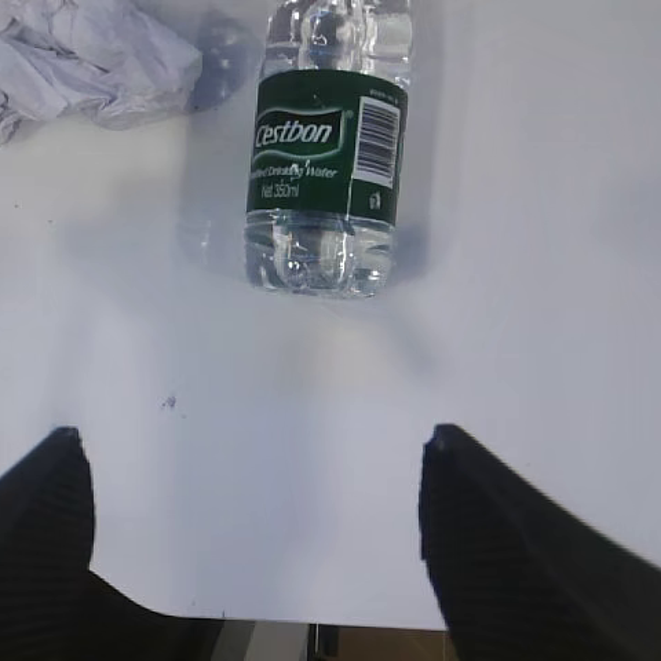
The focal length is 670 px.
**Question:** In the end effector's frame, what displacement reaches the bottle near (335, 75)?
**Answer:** 35 millimeters right, then 46 millimeters up, then 166 millimeters forward

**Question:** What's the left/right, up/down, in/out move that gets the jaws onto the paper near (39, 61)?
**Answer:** 82 millimeters left, then 49 millimeters up, then 196 millimeters forward

